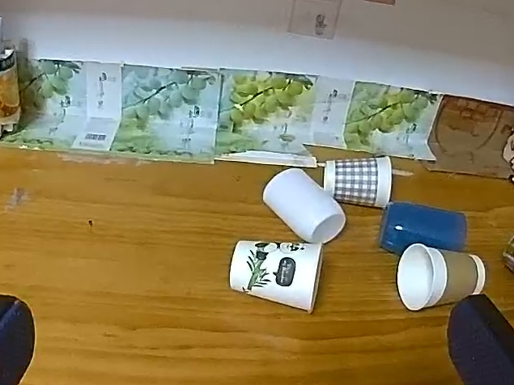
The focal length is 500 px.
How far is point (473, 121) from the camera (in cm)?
79.6
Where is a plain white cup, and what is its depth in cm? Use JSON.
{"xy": [304, 205], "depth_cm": 57.0}
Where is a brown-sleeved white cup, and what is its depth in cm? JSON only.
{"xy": [439, 276], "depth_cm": 47.1}
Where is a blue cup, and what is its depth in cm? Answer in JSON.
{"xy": [423, 229], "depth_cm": 54.6}
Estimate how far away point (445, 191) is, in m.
0.709
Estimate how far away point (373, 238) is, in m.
0.605
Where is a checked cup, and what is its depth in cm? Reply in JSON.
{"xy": [358, 180], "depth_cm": 62.1}
